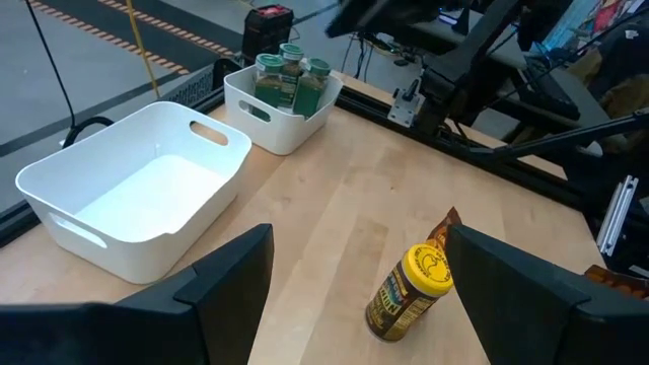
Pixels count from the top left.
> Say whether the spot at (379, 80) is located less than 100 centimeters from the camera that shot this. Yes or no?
no
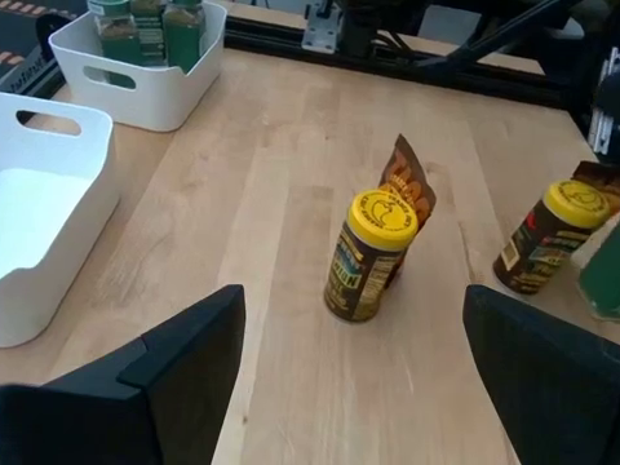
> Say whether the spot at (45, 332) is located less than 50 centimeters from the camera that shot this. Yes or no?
yes
